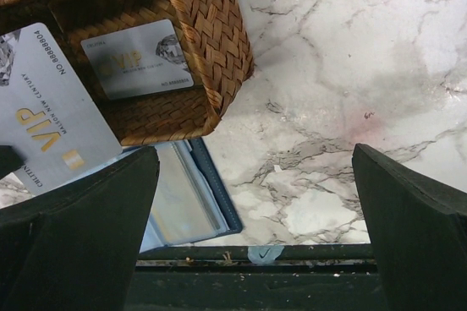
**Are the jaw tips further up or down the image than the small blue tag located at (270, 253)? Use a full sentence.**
In the image, the jaw tips appear further up.

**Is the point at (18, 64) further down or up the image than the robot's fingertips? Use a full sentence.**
In the image, the point at (18, 64) appears further up.

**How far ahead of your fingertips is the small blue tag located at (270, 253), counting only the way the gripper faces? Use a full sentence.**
Counting only the direction the gripper points, the small blue tag located at (270, 253) is ahead of the jaw tips by 0.6 in.

